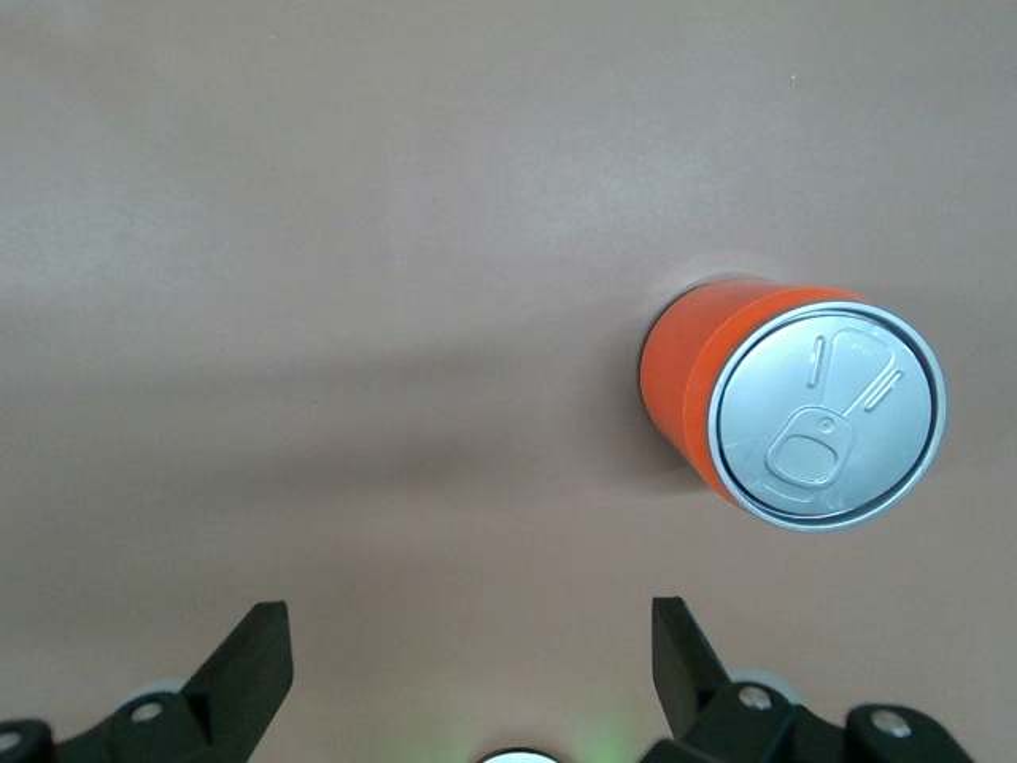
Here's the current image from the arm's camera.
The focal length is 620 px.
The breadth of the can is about 16 centimetres.
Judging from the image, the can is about 25 centimetres long.
